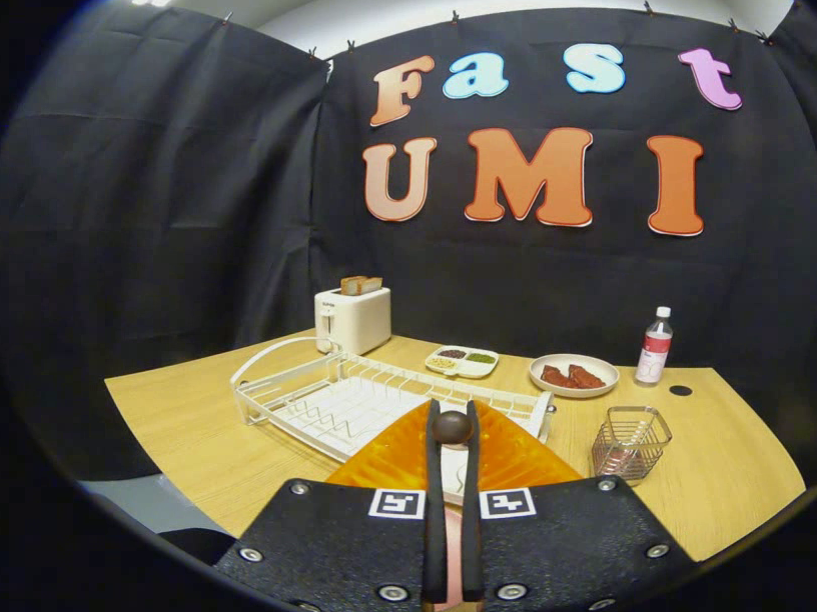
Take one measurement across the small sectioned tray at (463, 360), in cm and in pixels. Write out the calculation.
Actual span ≈ 15.7 cm
Edges: (425, 359), (496, 365)
Apparent span = √((496 - 425)² + (365 - 359)²) = 71 px
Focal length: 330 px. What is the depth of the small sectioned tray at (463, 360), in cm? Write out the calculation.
Depth = focal length × actual span / apparent span = 330 × 15.7 / 71 = 73.0 cm
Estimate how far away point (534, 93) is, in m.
0.797
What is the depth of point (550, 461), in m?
0.088
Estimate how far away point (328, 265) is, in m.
1.136
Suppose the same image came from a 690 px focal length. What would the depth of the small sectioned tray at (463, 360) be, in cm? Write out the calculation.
Depth = focal length × actual span / apparent span = 690 × 15.7 / 71 = 152.6 cm
